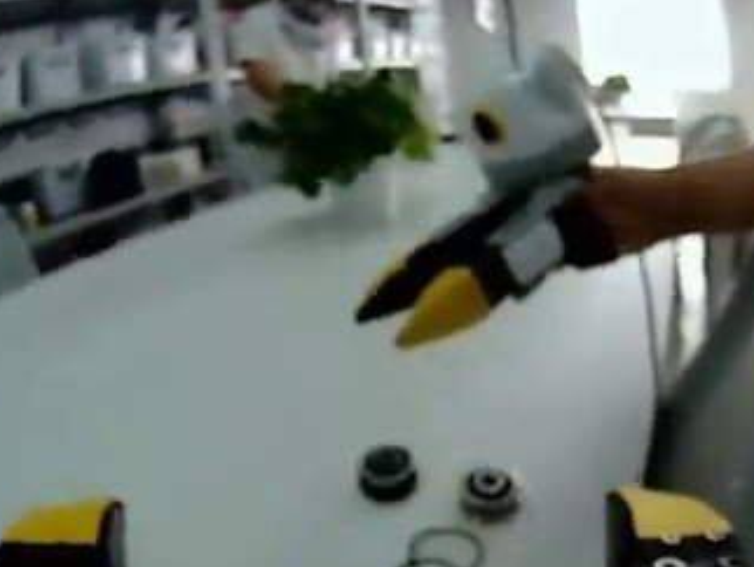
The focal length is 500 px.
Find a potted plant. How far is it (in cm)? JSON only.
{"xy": [336, 134], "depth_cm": 91.3}
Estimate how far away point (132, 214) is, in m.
2.578
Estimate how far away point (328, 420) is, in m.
0.418
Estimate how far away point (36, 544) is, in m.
0.075
